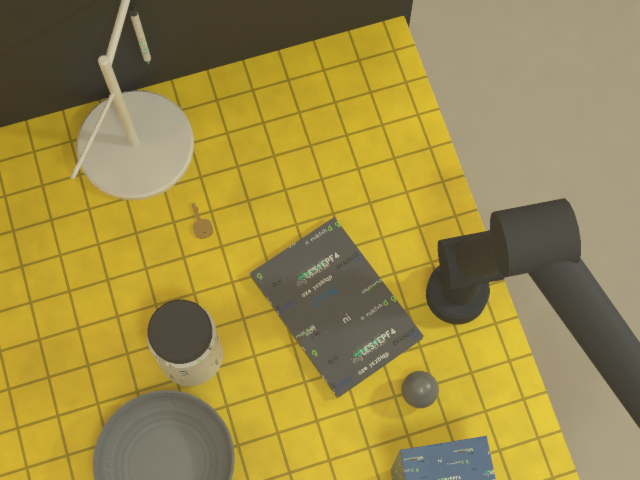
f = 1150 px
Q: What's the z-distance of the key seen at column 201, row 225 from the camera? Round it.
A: Approx. 1.5 m.
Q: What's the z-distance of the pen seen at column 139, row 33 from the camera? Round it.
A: Approx. 1.4 m.
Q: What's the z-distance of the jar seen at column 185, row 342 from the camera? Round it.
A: Approx. 1.3 m.
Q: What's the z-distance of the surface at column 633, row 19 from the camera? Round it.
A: Approx. 2.6 m.
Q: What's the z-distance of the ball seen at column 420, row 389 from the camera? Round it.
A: Approx. 1.4 m.
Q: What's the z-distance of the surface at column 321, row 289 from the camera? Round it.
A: Approx. 1.5 m.
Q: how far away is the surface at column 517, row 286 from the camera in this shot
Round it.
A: Approx. 2.4 m.
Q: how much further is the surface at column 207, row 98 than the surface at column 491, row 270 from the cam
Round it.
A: Approx. 0.4 m.
